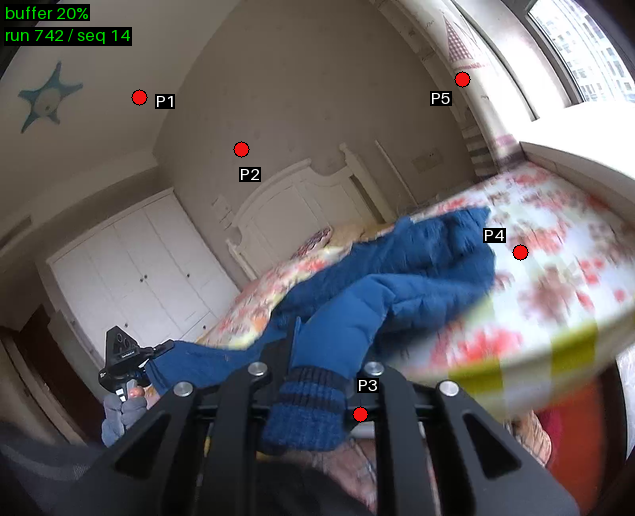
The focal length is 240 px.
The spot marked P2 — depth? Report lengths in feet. 5.8 feet
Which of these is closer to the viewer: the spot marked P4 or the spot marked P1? the spot marked P4
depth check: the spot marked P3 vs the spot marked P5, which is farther the spot marked P5
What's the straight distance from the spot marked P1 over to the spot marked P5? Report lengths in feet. 8.5 feet
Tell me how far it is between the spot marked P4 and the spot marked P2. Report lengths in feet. 6.4 feet
